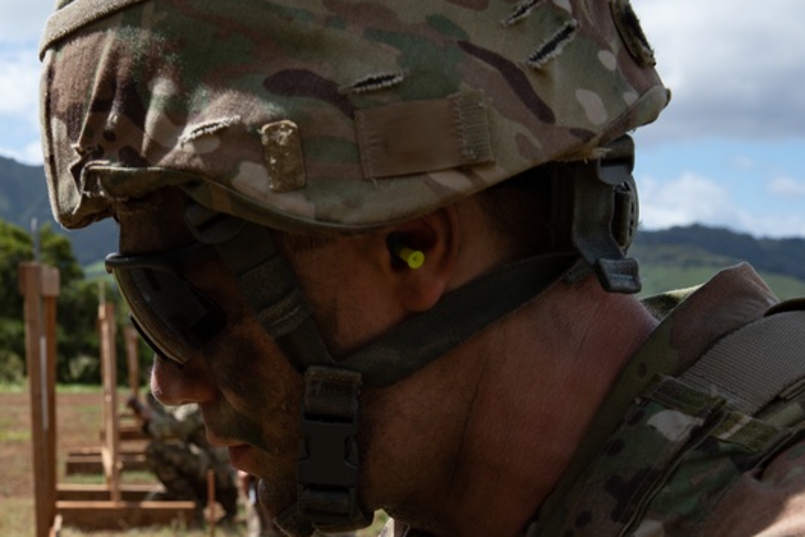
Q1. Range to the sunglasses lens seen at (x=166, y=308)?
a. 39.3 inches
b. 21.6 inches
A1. a.

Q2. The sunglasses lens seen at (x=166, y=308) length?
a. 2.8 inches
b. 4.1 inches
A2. a.

